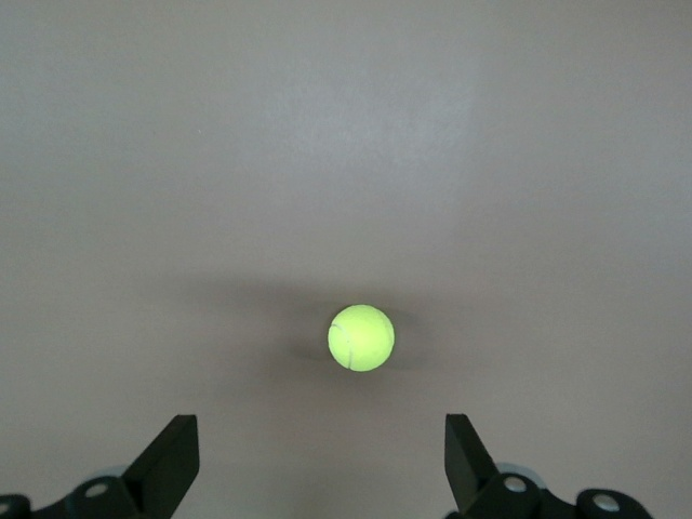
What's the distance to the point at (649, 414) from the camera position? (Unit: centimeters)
Depth: 48.3 cm.
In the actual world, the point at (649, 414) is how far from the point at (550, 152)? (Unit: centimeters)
Around 32.7 cm.
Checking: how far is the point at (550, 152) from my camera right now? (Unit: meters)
The depth is 0.423 m.
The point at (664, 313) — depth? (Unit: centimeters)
Around 45.8 cm.
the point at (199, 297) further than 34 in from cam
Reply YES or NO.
NO
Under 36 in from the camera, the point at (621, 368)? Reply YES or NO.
YES
